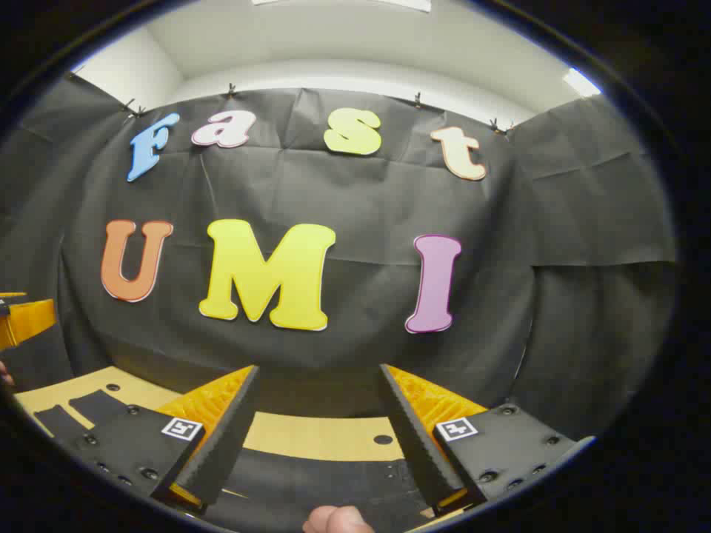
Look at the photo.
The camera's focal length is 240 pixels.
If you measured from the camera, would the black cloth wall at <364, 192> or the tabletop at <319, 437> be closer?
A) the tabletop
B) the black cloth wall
A
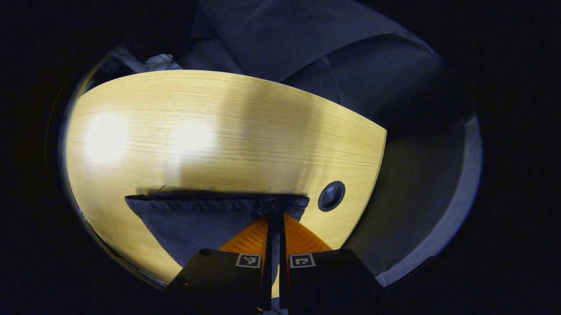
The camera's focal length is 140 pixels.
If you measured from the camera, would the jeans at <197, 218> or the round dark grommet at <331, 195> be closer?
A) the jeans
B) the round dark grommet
A
